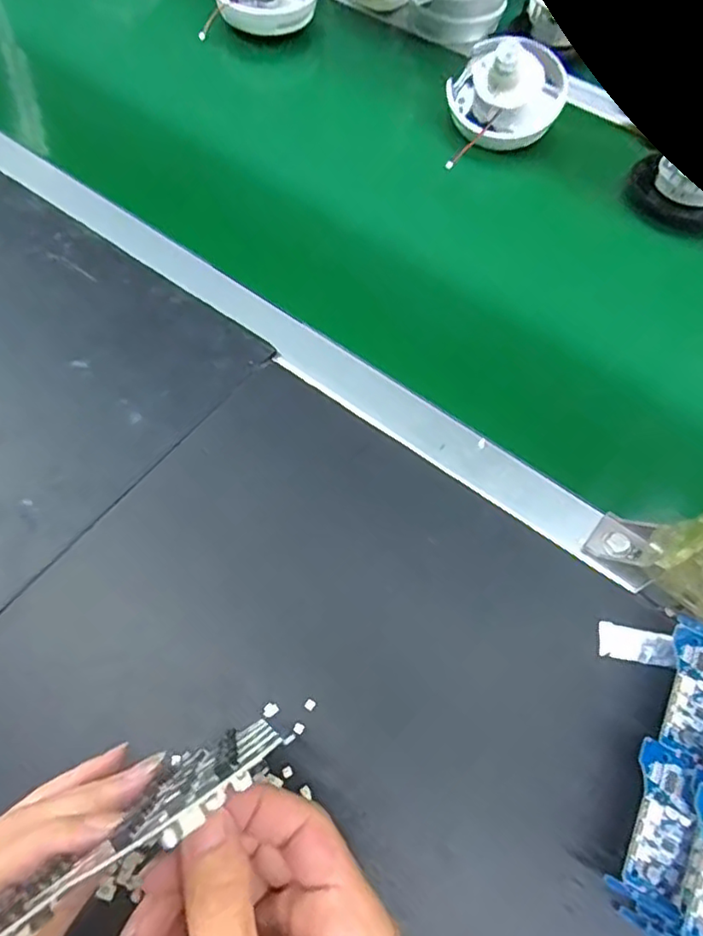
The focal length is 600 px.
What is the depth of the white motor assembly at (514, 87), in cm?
56.1
